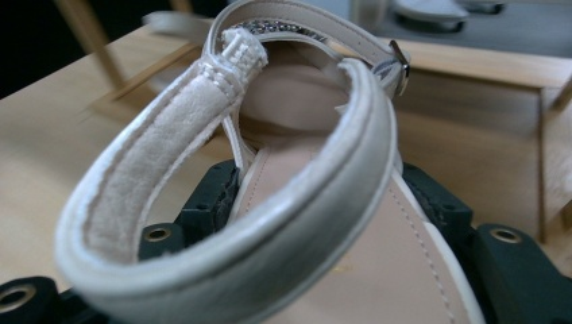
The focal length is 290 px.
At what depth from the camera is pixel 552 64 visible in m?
0.311

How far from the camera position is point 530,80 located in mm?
294

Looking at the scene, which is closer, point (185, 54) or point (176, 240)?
point (176, 240)

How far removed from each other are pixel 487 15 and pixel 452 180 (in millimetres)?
2050

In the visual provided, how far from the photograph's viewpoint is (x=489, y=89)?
29.3cm

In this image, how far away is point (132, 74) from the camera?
40.7cm

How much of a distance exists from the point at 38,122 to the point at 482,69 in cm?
51.7

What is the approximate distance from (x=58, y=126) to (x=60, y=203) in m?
0.133

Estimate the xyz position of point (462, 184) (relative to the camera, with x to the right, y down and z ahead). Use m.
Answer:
(0.133, 0.016, 0.219)

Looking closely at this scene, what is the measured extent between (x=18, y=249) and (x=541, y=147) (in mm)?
422

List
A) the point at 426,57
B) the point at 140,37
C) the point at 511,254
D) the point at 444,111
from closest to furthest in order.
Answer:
the point at 511,254 < the point at 444,111 < the point at 426,57 < the point at 140,37

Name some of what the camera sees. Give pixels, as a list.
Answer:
- sole (337,269)
- small metal buckle (401,57)

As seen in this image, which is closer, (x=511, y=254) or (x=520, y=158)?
(x=511, y=254)

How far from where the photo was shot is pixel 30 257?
0.219 metres

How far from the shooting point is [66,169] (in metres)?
0.285

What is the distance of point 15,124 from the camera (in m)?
0.353

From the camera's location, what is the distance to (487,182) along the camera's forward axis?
0.217m

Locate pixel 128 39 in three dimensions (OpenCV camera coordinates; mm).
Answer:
(-269, -212, 501)
